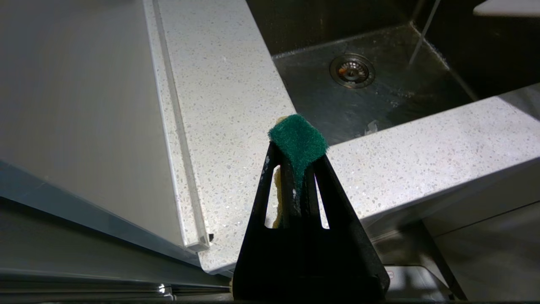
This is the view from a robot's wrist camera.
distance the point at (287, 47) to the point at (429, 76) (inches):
15
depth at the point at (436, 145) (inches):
14
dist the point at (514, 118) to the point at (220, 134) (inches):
15
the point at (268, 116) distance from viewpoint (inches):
15
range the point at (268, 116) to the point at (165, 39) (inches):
10
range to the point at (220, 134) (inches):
15
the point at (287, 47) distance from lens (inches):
28
